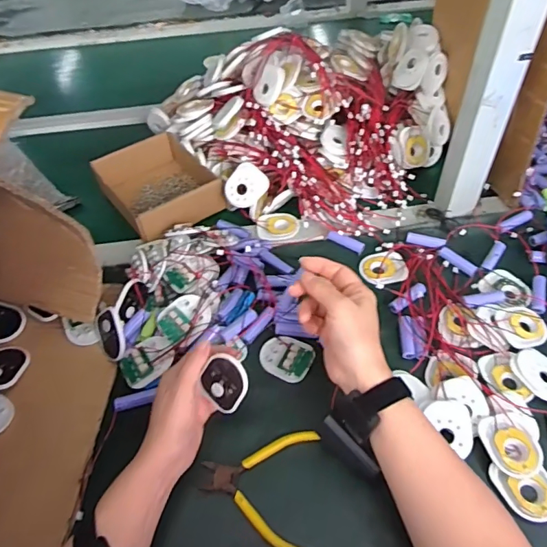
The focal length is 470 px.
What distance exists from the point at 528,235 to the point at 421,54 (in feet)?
0.960

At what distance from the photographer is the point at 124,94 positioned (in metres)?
1.149

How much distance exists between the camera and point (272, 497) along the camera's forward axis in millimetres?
429

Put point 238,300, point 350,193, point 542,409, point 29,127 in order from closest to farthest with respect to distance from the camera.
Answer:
point 542,409 → point 238,300 → point 350,193 → point 29,127

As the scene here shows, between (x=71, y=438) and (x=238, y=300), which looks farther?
(x=238, y=300)

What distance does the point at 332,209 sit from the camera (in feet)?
2.023

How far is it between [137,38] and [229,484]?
3.353ft

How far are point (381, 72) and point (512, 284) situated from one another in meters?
0.362

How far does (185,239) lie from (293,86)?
0.273 m

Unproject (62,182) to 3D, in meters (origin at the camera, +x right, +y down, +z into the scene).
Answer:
(-0.354, -0.153, 0.793)

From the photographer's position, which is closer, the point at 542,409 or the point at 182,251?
the point at 542,409

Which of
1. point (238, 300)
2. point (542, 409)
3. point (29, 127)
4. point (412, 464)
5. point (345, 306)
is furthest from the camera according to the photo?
point (29, 127)

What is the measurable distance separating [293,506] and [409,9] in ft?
3.523

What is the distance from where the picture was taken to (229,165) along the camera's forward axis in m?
0.673

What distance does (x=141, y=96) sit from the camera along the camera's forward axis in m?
1.168

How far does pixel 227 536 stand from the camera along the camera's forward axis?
0.411m

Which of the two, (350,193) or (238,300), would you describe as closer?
(238,300)

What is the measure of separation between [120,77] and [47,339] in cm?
80.2

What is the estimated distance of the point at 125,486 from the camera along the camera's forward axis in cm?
39.3

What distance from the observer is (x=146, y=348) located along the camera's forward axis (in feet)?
1.681

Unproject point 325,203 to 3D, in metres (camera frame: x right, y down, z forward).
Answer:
(0.069, -0.094, 0.619)

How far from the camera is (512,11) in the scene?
43.0cm

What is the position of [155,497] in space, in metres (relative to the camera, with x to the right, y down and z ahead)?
(-0.101, 0.193, 0.403)
